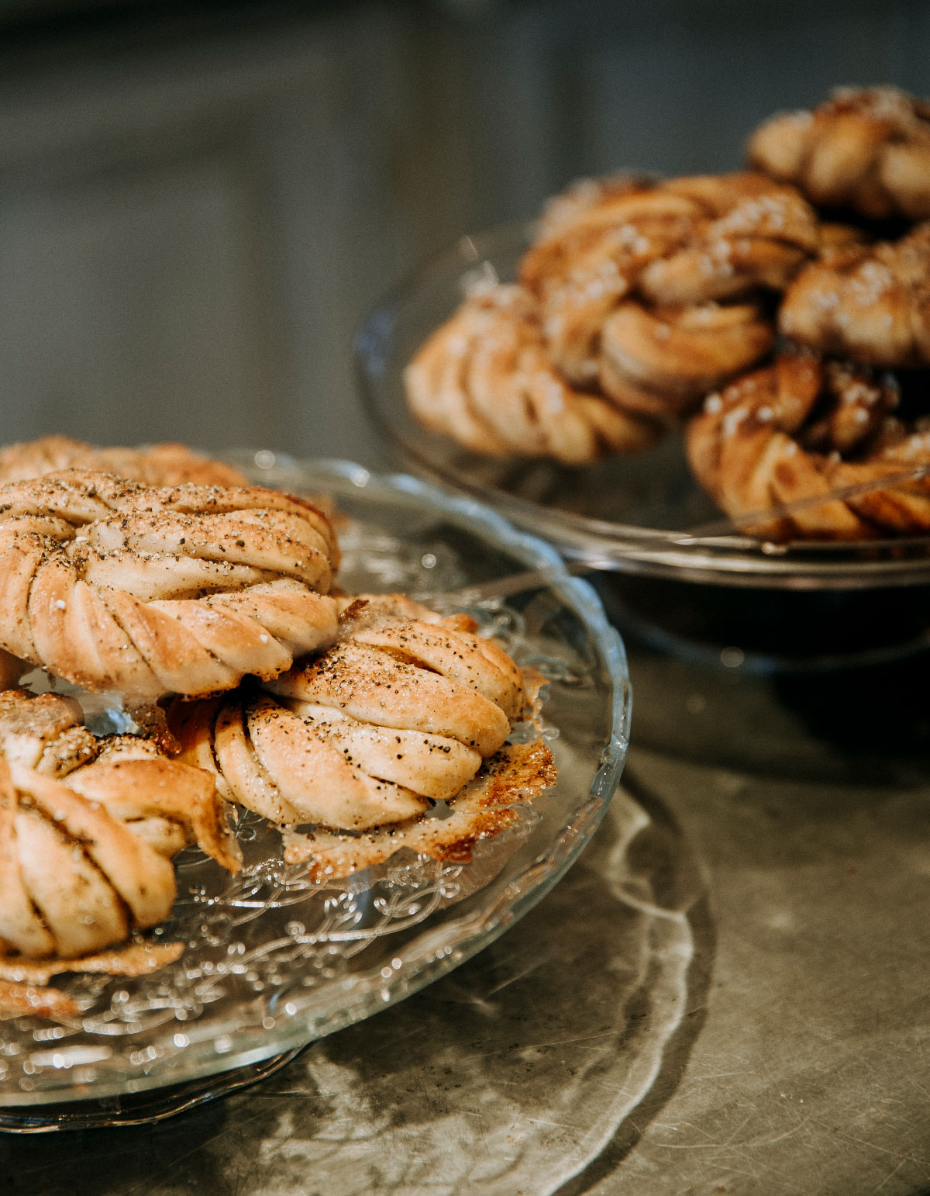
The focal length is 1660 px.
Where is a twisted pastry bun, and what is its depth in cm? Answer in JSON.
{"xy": [363, 724], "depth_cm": 46.6}
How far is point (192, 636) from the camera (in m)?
0.448
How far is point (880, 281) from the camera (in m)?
0.557
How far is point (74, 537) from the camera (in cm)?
46.9
